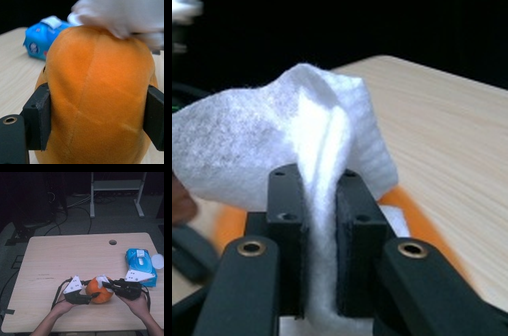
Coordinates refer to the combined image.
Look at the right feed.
Which is the more distant of the spot at 456,144 and the white wipe seen at 282,144? Return JSON.

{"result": "spot at 456,144"}

What's the range from the camera to the spot at 285,258 (centimetres)? Return JSON.

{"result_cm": 7.4}

does the camera sit more than 19 cm from the spot at 492,177
Return JSON.

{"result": true}

Quick one: depth of the spot at 321,105 (centimetres)? Return JSON.

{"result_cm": 11.0}

The spot at 356,222 closer than the spot at 182,193? Return JSON.

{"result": true}

What's the length of the vector from the white wipe seen at 282,144 to the spot at 492,177 (centimetres)? Return JSON.

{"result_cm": 32.3}

How far apart, point to point, are the spot at 356,222 and the spot at 182,193 (centimetres)? Return JSON.

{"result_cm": 16.4}

how far away is the spot at 274,193 from the camera in this shot
Report lengths in centimetres. Return JSON.

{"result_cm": 8.4}

